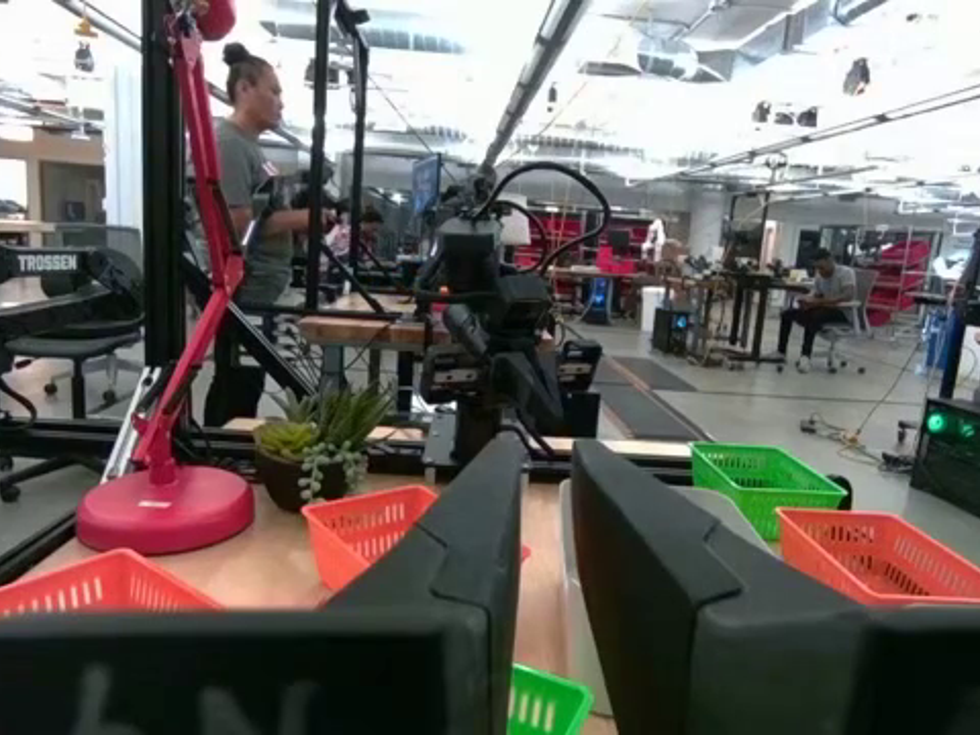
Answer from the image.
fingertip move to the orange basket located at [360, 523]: Left: 11.2 cm / down: 23.9 cm / forward: 34.1 cm
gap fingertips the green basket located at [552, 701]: 26.0 cm
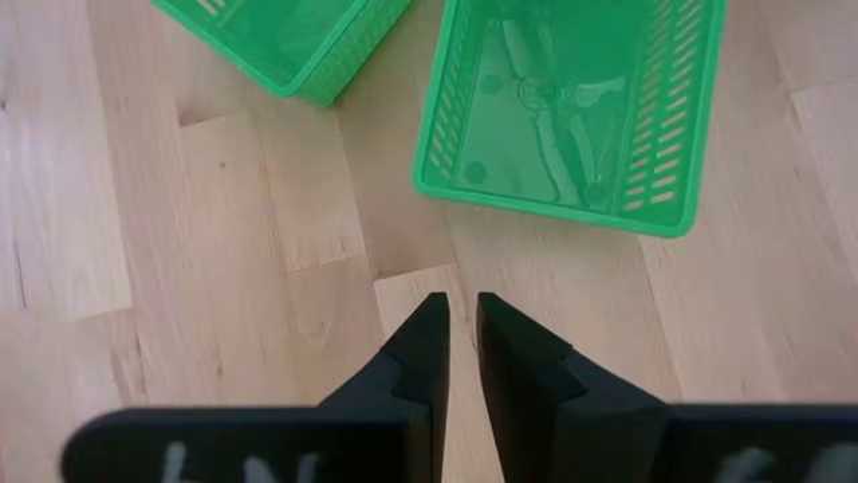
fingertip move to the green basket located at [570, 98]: Right: 6.6 cm / up: 4.6 cm / forward: 14.9 cm
